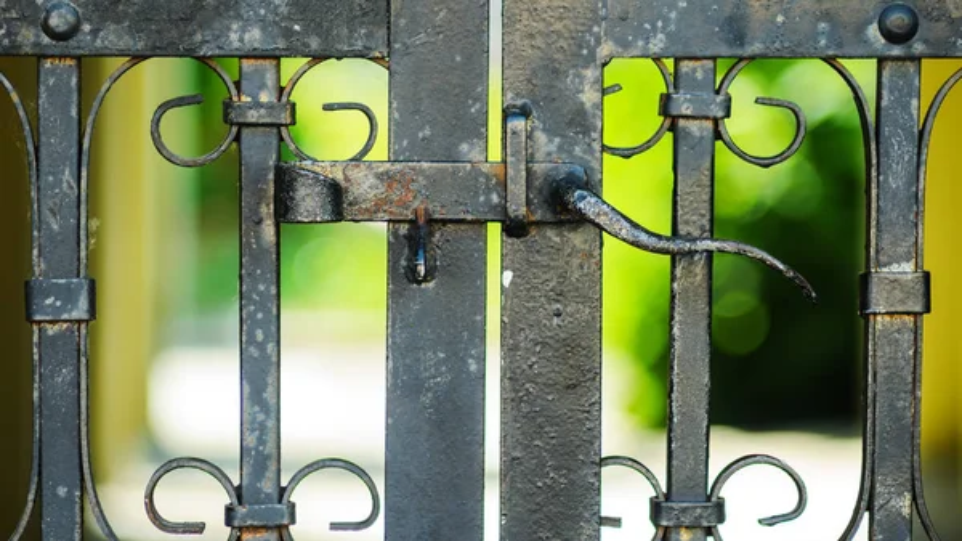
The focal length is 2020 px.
[request] Work out how long the curved iron handle is. I need it in m. Leave out the unit.
[reply] 0.17
[request] Let me know the length of the metal clamp band near (687, 514). I need it in m. Leave out the unit.
[reply] 0.04
[request] From the camera, how far is the metal clamp band near (687, 514) in m? Leave out the unit.
[reply] 1.24
[request] The metal clamp band near (687, 514) is how far from the curved iron handle near (654, 239) in m? Leave out the unit.
[reply] 0.18
